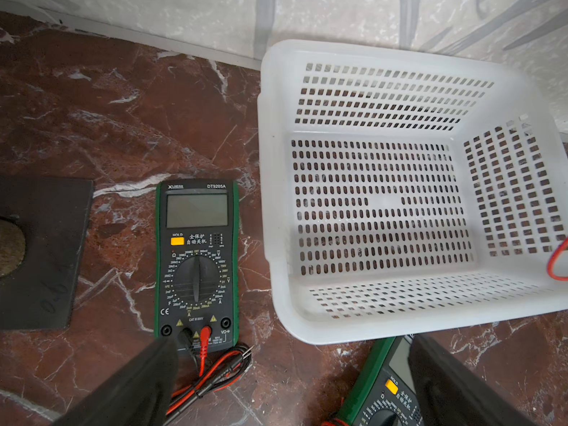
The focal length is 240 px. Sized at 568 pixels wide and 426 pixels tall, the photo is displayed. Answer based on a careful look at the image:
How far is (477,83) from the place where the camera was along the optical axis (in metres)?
0.287

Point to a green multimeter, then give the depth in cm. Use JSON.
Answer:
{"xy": [196, 266], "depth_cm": 25.3}

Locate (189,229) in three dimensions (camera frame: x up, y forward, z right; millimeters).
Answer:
(-16, 263, -100)

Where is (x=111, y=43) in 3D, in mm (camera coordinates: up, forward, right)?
(208, 326, -226)

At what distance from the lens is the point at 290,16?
0.317m

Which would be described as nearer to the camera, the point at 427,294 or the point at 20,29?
the point at 427,294

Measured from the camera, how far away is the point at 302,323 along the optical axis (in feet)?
0.608

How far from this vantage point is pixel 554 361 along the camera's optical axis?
32.7 cm

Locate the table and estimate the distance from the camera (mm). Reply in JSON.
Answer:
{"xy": [61, 109], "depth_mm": 296}

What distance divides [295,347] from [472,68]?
36.7 centimetres

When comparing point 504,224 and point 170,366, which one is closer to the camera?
point 170,366

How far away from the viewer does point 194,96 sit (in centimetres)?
32.8

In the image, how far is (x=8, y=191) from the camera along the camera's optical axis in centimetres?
26.6

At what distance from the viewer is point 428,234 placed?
332mm

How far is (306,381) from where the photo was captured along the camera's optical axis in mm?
272

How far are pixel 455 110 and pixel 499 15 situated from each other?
0.108 metres

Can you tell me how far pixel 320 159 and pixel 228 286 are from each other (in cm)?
19.1

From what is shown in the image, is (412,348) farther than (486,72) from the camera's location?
No

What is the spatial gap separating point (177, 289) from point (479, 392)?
0.806 ft
